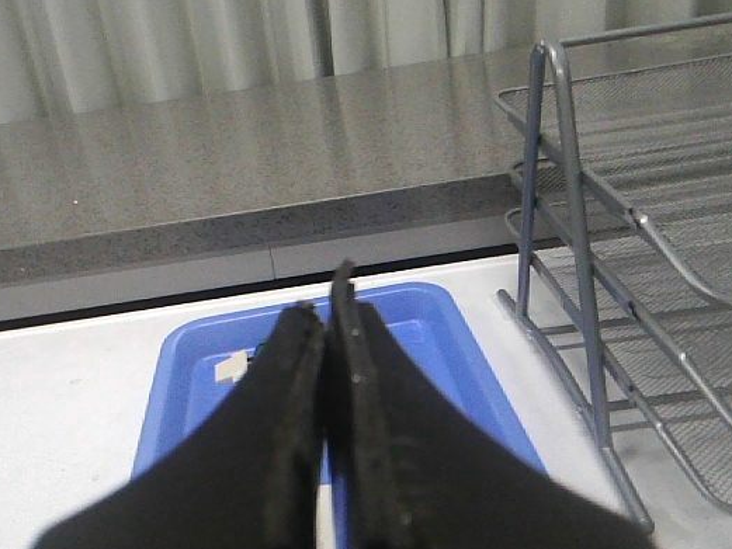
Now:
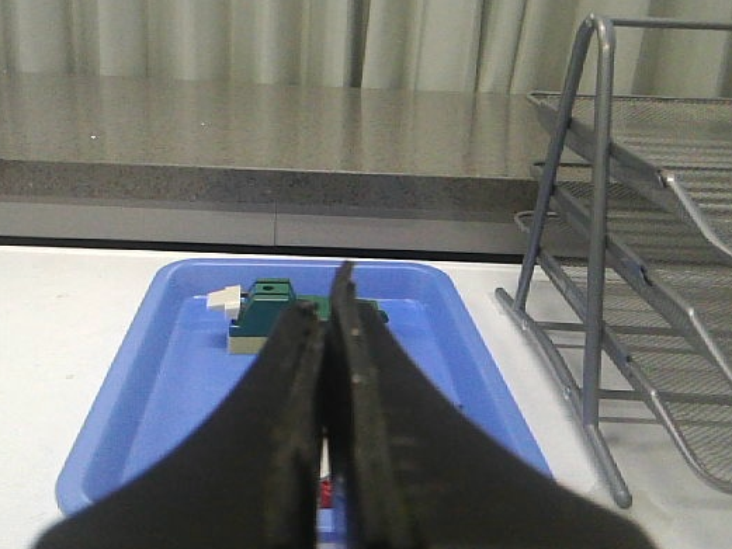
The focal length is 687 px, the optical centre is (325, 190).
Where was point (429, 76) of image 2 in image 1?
[400, 49]
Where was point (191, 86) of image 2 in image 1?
[165, 109]
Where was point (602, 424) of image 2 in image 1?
[615, 437]
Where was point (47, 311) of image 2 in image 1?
[63, 402]
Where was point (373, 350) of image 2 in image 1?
on the gripper
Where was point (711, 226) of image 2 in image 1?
[689, 263]
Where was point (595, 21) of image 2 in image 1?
[545, 47]
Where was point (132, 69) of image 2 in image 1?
[104, 100]
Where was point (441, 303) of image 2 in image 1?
[445, 326]
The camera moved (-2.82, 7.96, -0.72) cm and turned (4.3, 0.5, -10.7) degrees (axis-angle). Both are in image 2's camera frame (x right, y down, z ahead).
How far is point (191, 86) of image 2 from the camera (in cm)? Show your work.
Match in image 1: (165, 109)
Lens distortion: small
Without the rotation = (165, 109) rotated by (-4.3, -0.5, 10.7) degrees = (173, 132)
Disparity in y = 132 - 86 = 46 px
Pixels from centre = 132 - 190 = -58 px
Depth = (focal length · move down - pixels from centre · move ahead) / disparity = (687 · 7.96 - (-58) · (-0.72)) / 46 = (5468.52 - 41.76) / 46 = 5426.76 / 46 = 118.0 cm
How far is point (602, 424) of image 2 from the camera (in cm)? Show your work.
Match in image 1: (615, 437)
Lens distortion: small
Without the rotation = (615, 437) rotated by (-4.3, -0.5, 10.7) degrees = (560, 547)
Disparity in y = 547 - 424 = 123 px
Pixels from centre = 547 - 190 = 357 px
Depth = (focal length · move down - pixels from centre · move ahead) / disparity = (687 · 7.96 - 357 · (-0.72)) / 123 = (5468.52 - (-257.04)) / 123 = 5725.56 / 123 = 46.5 cm
